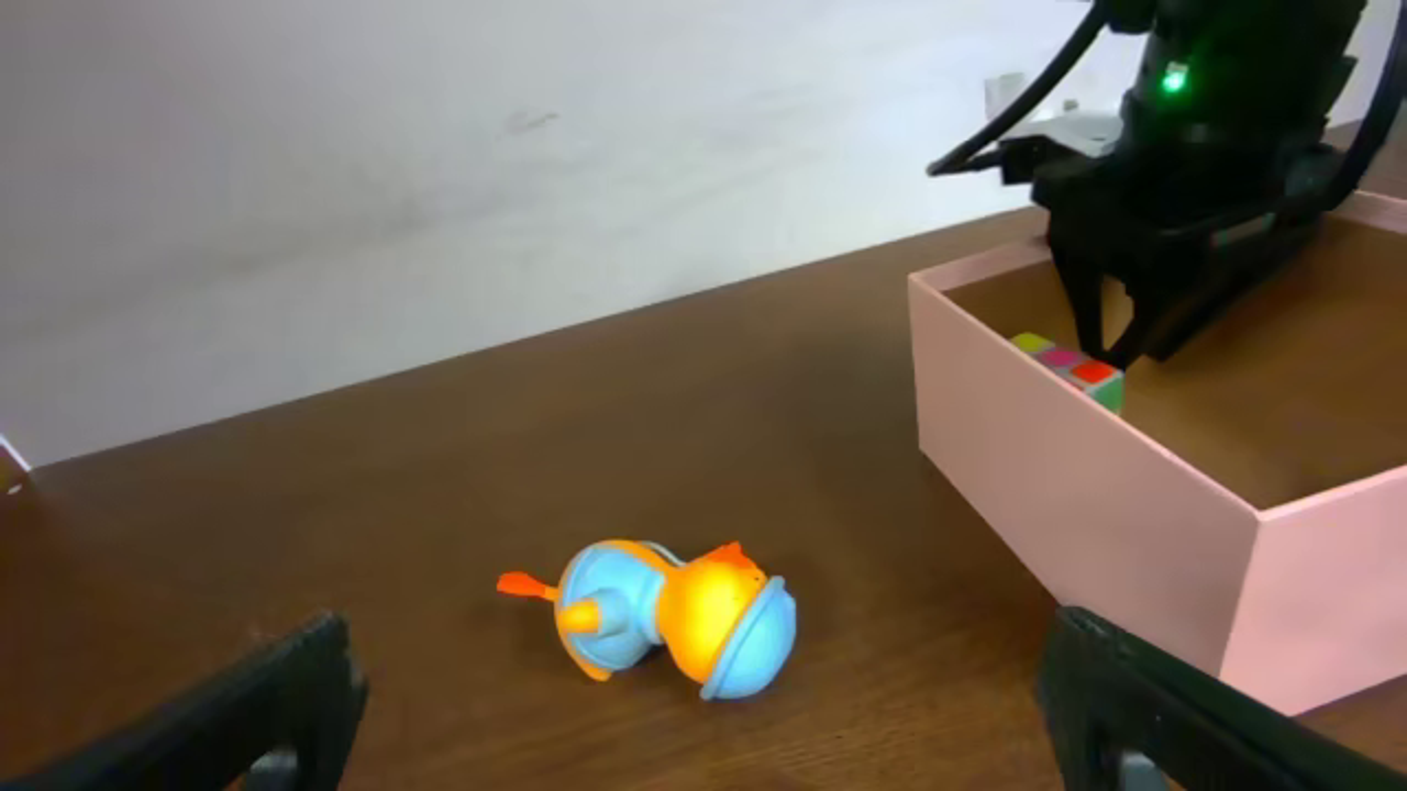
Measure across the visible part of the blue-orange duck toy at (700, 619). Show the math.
True size ≈ 9.4 cm
Opposite edges: (554, 616), (793, 622)
Size in pixels = √((793 − 554)² + (622 − 616)²) = 239 px
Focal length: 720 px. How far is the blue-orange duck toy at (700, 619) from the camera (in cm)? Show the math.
Depth = focal length × true size ÷ size in pixels = 720 × 9.4 ÷ 239 = 28.3 cm
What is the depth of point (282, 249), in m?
0.57
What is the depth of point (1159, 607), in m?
0.22
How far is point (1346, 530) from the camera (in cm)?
18.6
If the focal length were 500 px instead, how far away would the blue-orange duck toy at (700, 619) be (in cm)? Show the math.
Depth = focal length × true size ÷ size in pixels = 500 × 9.4 ÷ 239 = 19.7 cm
